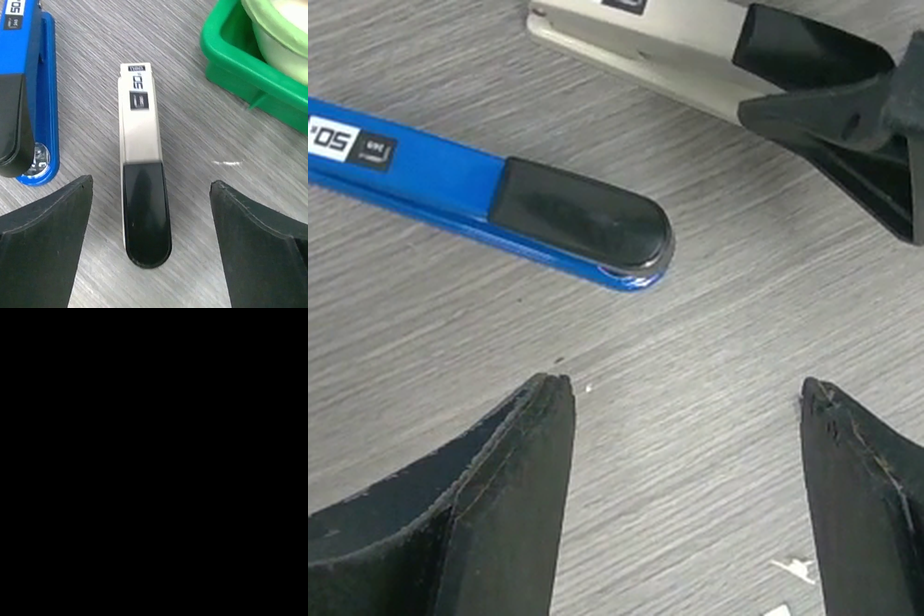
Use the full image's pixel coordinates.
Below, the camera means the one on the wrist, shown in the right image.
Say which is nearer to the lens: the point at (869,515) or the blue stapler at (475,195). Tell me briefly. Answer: Should be the point at (869,515).
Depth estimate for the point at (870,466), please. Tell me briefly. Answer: Roughly 9.2 cm.
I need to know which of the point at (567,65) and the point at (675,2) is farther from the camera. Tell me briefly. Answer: The point at (567,65) is the more distant one.
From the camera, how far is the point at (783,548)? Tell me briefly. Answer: Approximately 32.3 cm.
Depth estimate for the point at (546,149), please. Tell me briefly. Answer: It's 31.4 cm away.
